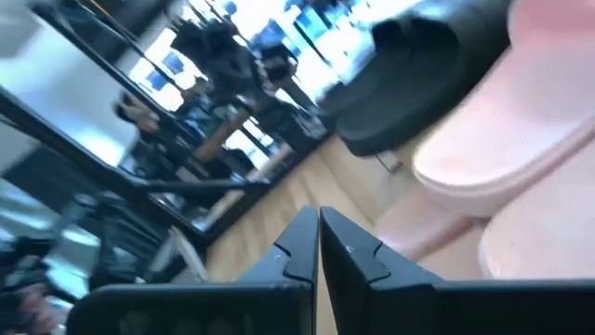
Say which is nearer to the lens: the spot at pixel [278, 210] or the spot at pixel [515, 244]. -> The spot at pixel [515, 244].
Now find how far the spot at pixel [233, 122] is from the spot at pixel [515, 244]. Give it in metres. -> 1.677m.
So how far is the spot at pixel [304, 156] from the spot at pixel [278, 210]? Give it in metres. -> 0.156m.
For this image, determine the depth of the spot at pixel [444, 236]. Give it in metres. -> 0.323m.
